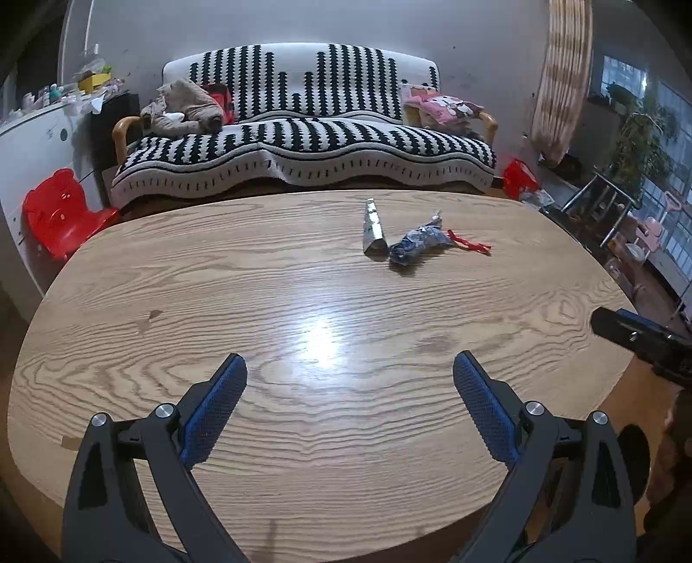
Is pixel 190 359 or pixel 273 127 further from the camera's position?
pixel 273 127

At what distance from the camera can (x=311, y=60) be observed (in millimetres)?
1023

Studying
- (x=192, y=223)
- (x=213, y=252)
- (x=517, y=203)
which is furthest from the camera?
(x=517, y=203)

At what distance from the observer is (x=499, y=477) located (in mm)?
150

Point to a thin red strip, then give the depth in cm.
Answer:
(469,245), 39.4 cm

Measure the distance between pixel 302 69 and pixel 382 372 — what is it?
57.03 inches

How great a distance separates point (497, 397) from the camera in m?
0.075

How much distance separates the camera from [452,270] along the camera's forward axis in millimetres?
352

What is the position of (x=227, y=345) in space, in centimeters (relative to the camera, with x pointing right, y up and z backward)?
(-11.7, -6.3, -23.6)

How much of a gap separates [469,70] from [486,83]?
191 mm

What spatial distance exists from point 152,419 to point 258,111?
1394mm

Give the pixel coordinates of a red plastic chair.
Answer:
[61, 212]

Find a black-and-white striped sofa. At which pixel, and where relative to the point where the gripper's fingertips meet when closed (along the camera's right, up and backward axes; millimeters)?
(303, 143), offset (-151, 506, -689)

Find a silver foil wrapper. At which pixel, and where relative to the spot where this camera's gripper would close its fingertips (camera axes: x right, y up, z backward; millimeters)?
(373, 232), offset (36, 101, -228)

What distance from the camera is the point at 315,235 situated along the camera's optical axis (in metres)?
0.387

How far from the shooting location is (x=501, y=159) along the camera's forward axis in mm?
1856

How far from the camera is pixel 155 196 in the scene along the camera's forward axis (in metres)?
0.738

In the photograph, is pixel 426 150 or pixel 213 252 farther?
pixel 426 150

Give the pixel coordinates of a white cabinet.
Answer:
[39,139]

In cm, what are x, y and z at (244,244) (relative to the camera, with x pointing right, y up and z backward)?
(-14.8, 5.3, -36.0)

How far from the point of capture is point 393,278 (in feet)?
1.073

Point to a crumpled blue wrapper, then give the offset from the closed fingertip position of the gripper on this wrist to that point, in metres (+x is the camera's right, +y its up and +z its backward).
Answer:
(418, 243), offset (0.095, 0.085, -0.216)

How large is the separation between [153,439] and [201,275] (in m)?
0.292
